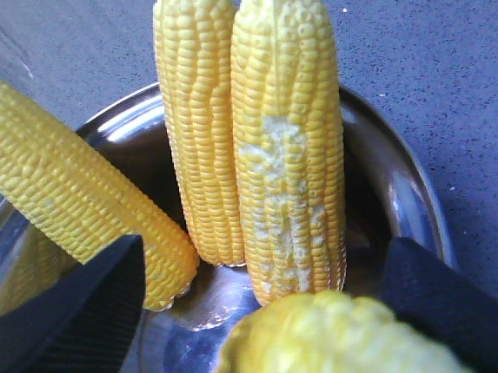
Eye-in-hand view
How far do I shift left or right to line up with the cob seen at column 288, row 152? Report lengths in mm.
9 to the right
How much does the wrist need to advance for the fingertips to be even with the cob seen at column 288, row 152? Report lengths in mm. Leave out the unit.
62
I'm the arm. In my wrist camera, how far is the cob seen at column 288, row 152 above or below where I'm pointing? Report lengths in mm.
12 up
